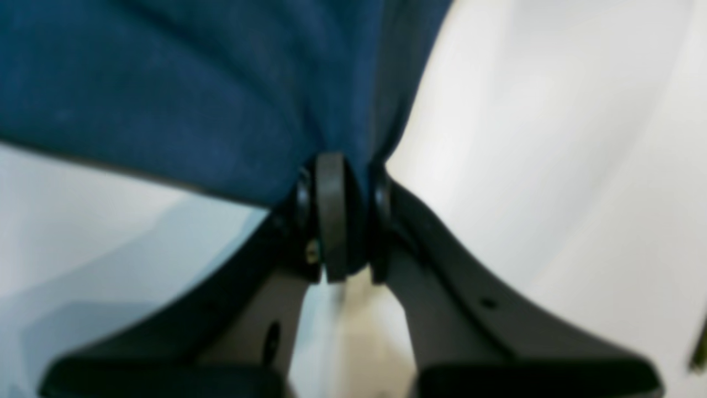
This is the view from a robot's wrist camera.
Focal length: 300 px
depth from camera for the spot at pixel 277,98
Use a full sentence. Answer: The camera is separated from the spot at pixel 277,98 by 11.2 cm.
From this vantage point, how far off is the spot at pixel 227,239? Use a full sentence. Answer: The image puts the spot at pixel 227,239 at a depth of 11.5 cm.
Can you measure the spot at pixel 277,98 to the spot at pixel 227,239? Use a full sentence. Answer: The spot at pixel 277,98 and the spot at pixel 227,239 are 5.6 cm apart.
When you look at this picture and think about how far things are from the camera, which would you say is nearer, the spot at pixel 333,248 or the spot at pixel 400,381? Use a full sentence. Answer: Between the spot at pixel 333,248 and the spot at pixel 400,381, the one closer to the camera is the spot at pixel 333,248.
